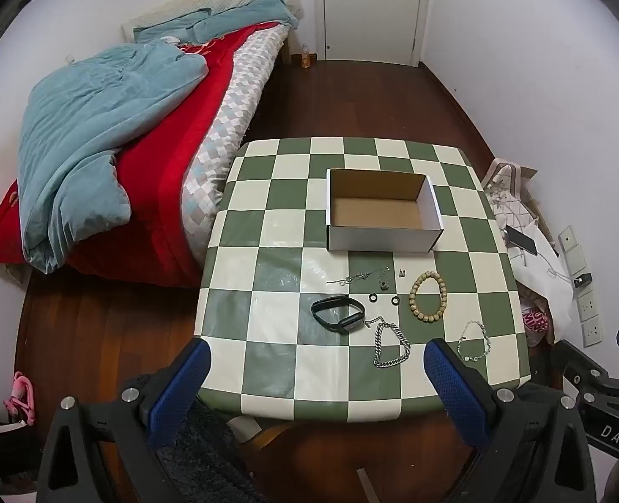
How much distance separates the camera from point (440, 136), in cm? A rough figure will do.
122
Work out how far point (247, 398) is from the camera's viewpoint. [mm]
304
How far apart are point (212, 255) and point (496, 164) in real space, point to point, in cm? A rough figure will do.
91
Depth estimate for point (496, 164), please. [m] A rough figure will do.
0.69
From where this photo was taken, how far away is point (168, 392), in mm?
67
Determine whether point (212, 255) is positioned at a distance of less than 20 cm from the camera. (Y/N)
N
